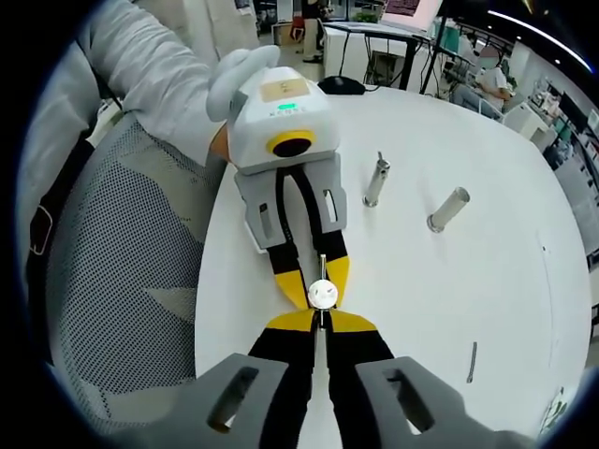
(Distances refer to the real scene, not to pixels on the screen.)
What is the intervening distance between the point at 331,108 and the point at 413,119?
354 millimetres

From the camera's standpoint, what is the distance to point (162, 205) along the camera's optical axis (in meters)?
0.181

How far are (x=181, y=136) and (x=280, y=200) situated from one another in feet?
0.446

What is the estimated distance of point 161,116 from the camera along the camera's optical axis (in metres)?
0.142

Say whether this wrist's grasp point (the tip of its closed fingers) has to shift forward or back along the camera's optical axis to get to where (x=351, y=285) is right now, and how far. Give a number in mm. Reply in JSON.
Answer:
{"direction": "forward", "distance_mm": 58}

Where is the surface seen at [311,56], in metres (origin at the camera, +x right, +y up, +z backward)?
(-0.004, 2.882, -2.450)

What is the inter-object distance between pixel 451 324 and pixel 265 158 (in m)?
0.235

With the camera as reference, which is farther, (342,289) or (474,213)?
(474,213)

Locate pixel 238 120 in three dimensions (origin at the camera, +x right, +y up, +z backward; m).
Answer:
(-0.037, 0.054, -0.086)

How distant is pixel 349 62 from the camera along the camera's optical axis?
1.282 meters

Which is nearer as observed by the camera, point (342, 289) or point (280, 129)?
point (280, 129)

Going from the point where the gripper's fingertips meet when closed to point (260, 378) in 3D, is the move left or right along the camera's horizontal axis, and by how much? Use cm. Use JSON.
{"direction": "left", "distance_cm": 1.9}

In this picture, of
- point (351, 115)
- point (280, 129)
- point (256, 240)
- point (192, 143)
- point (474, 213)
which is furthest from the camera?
point (351, 115)

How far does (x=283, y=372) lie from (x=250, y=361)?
13 mm

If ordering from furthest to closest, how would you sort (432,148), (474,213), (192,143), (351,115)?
1. (351,115)
2. (432,148)
3. (474,213)
4. (192,143)

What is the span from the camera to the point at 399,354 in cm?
14.7

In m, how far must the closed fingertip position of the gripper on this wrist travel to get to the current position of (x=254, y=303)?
0.079

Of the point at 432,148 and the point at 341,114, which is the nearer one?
the point at 432,148

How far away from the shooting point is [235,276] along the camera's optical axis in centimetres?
18.9

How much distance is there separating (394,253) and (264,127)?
0.175m

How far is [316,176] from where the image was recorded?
0.151 m

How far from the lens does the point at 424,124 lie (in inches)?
12.67

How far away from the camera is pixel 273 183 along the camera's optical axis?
0.479 feet

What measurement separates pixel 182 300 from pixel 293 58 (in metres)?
4.007

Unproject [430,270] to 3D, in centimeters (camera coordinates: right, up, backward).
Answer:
(13.0, -4.9, -18.6)

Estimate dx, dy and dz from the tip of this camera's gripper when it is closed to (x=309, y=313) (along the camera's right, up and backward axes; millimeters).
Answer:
(-5, 12, 20)

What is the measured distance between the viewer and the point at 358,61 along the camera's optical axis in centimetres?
125.1
